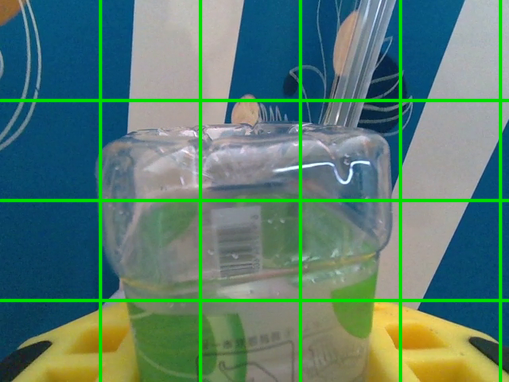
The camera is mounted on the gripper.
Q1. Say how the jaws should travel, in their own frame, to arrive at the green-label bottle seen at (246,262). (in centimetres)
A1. 0.3 centimeters to the left, 3.3 centimeters up and 2.1 centimeters back.

